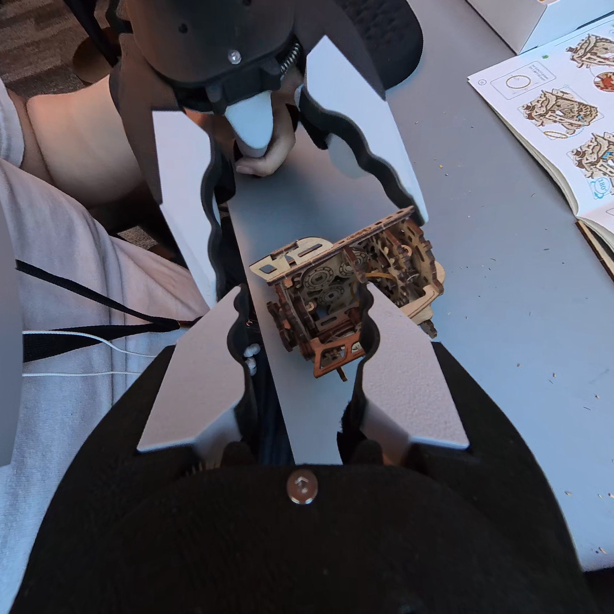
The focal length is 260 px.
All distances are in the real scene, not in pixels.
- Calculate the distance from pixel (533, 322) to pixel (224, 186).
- 229 mm
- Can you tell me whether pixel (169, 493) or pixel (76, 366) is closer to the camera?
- pixel (169, 493)
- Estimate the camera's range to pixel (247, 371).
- 81 mm
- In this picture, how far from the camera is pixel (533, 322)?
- 180 mm
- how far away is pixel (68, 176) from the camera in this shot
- 250 mm
